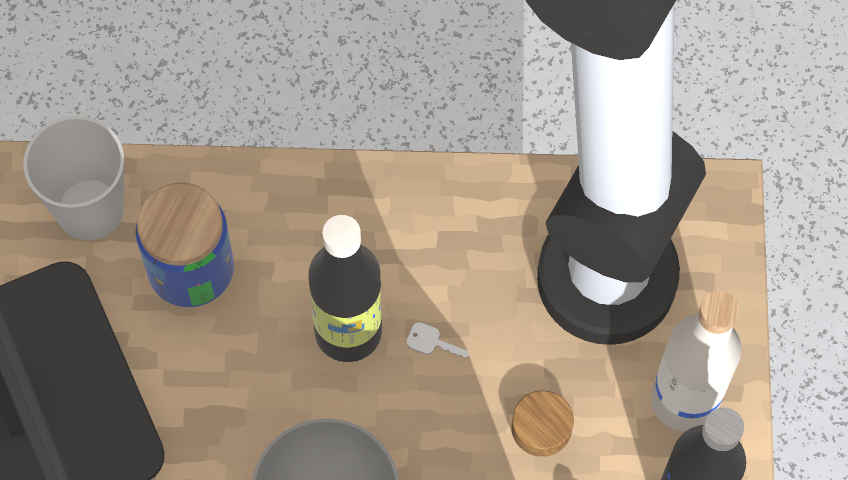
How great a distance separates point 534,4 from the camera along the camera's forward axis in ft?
4.875

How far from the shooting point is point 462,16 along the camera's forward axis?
3.077 metres

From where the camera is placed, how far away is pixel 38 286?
6.460 feet

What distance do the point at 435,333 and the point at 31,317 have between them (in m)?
0.357

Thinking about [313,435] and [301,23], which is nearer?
[313,435]

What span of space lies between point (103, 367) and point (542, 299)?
391 mm

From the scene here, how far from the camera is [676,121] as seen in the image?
9.910 ft

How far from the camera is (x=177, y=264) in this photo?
1879mm

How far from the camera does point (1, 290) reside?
1.967 metres

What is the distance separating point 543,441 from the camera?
6.246ft

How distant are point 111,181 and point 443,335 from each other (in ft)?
1.086

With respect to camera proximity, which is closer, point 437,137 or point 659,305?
point 659,305

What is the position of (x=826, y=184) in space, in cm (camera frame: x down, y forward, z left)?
(-7.5, 298.8, -54.3)

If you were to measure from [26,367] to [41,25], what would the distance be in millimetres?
1211

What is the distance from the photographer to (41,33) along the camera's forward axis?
306.2cm

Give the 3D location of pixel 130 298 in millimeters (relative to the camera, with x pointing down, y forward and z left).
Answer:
(52, 1976, 262)

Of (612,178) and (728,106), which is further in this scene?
(728,106)
